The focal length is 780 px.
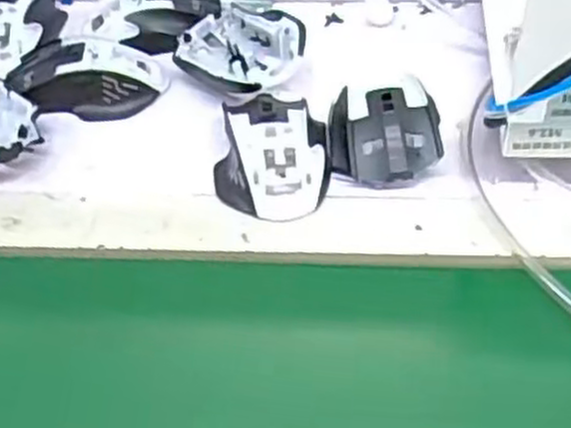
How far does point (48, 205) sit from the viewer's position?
49.8 centimetres

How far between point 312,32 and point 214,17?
8.5cm

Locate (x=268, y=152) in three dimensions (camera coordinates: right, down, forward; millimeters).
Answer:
(-11, -39, 494)

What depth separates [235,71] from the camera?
1.895 feet

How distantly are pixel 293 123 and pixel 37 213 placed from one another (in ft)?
0.570

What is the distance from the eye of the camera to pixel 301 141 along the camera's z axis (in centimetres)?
50.0

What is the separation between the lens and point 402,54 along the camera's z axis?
2.001 ft

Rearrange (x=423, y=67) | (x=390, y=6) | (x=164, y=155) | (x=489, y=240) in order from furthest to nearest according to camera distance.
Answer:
(x=390, y=6) → (x=423, y=67) → (x=164, y=155) → (x=489, y=240)

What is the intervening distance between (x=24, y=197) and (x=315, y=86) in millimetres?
229

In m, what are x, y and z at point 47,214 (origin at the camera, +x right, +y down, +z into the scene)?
(-0.151, 0.001, 0.493)

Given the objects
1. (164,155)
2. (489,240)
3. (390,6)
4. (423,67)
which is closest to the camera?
(489,240)

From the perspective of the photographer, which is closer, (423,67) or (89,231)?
(89,231)

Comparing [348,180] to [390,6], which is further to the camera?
[390,6]

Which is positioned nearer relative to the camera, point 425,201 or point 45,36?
point 425,201

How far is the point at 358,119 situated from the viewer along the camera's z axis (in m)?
0.511

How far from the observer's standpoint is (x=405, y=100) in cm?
51.2

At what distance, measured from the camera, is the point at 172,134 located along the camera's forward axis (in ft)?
1.804

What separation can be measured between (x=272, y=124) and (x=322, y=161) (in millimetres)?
41

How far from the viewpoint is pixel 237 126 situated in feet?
1.648

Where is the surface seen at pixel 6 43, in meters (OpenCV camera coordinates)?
(-0.219, -0.134, 0.613)

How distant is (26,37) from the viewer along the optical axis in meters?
0.613

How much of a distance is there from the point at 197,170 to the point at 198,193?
0.023m

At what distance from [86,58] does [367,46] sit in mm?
219
